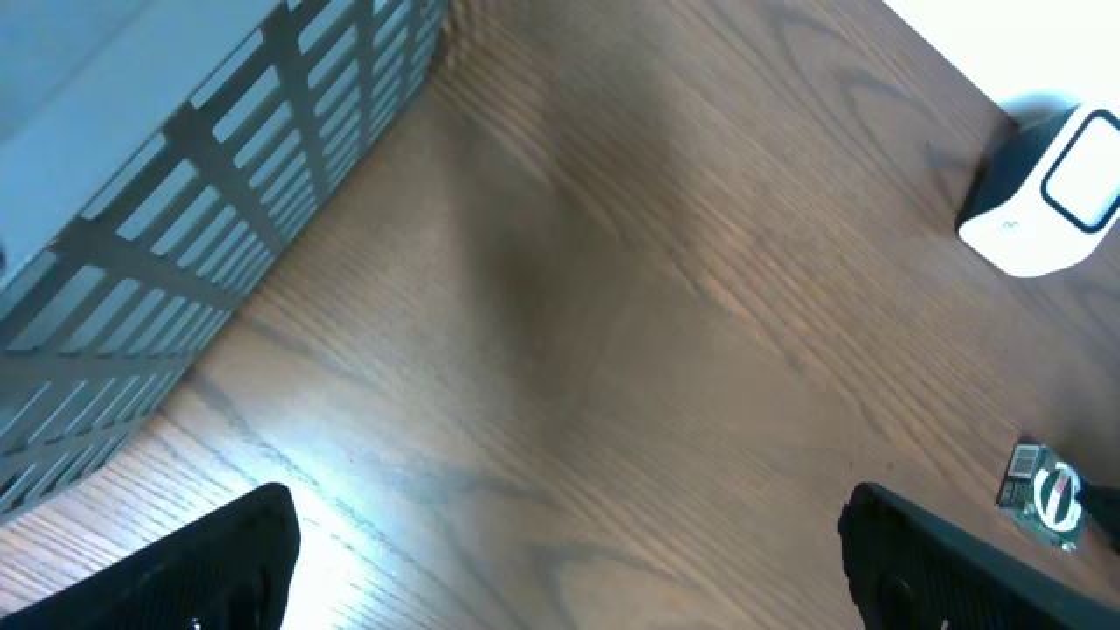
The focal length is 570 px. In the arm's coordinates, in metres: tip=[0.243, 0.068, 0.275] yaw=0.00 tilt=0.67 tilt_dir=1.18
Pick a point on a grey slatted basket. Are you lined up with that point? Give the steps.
Grey slatted basket: pixel (175, 175)
Going straight down, the gripper lands at: (433, 432)
Gap right in the image ≈ -0.093 m
Gap up in the image ≈ 0.084 m
Image right, in the arm's axes = (cos(yaw), sin(yaw)) = (cos(0.00), sin(0.00)) = (1.000, 0.000)
Image up, in the arm's axes = (-sin(yaw), cos(yaw)) = (0.000, 1.000)
Move = gap right × image right + gap up × image up = -0.093 × (1.000, 0.000) + 0.084 × (0.000, 1.000) = (-0.093, 0.084) m
Goal = tip + move = (0.243, 0.068) + (-0.093, 0.084) = (0.150, 0.152) m
Distance to move = √((-0.093)² + 0.084²) = 0.125 m
Lined up (within 0.02 m)? 0.125 ≥ 0.02, so no
